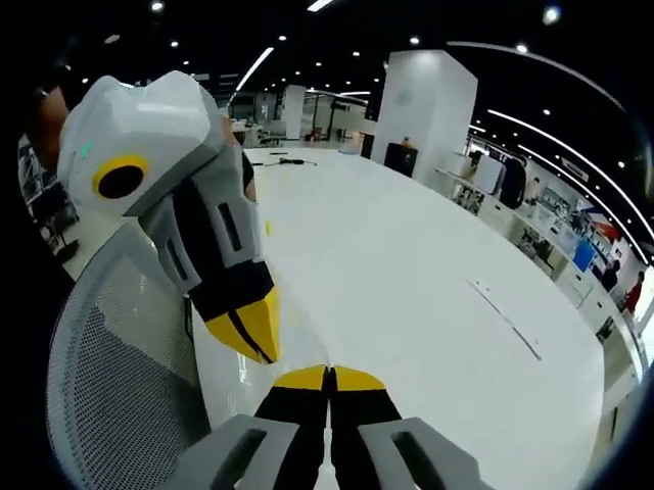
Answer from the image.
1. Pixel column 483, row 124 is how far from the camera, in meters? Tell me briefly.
3.651 m.
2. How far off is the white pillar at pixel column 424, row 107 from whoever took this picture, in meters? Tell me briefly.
1.924 m from the camera.
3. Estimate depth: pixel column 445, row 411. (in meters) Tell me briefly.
Maybe 0.211 m.
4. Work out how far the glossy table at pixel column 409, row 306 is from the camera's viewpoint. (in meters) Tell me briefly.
The depth is 0.368 m.
